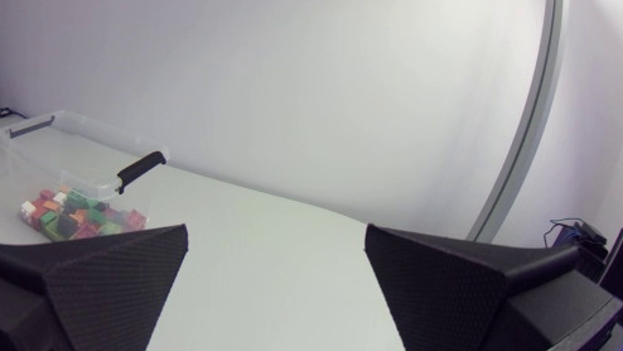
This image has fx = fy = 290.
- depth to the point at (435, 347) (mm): 68
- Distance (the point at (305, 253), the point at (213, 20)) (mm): 598
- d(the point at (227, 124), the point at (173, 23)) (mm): 313
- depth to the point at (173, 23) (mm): 603
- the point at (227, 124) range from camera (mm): 722
